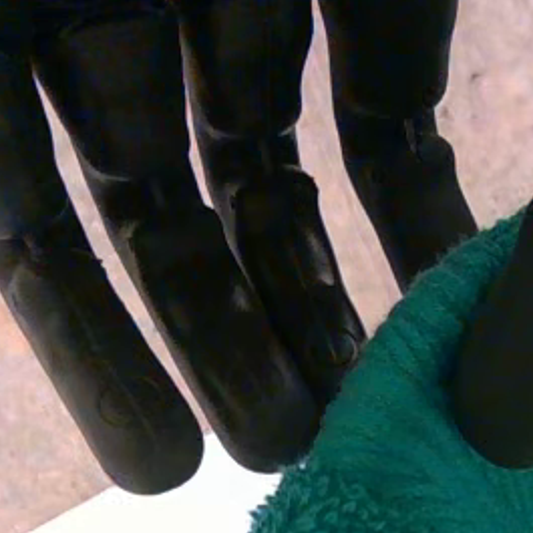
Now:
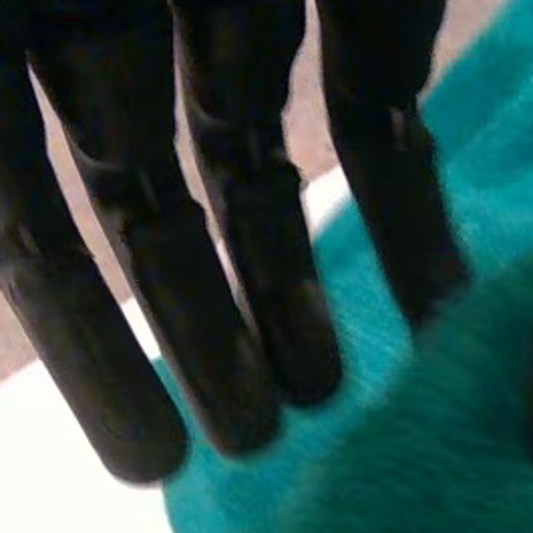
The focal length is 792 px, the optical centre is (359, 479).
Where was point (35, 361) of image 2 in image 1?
[45, 525]
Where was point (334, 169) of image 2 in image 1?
hidden
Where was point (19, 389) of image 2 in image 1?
out of view
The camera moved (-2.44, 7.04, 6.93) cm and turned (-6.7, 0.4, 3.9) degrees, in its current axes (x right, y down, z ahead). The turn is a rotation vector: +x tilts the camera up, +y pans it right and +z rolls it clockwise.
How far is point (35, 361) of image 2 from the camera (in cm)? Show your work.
In image 1: (45, 525)
Lens distortion: small
Without the rotation = (45, 525) rotated by (6.7, -0.4, -3.9) degrees = (40, 454)
Disparity in y = 454 − 361 = 93 px
Pixels from centre = 454 − 479 = -25 px
Depth = (focal length × move down − pixels from centre × move ahead) ÷ disparity = (792 × 7.04 − (-25) × 6.93) ÷ 93 = (5575.68 − (-173.25)) ÷ 93 = 5748.93 ÷ 93 = 61.8 cm
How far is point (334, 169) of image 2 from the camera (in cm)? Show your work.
In image 1: hidden, so can't triangulate
Depth by eye ≈ 62.4 cm
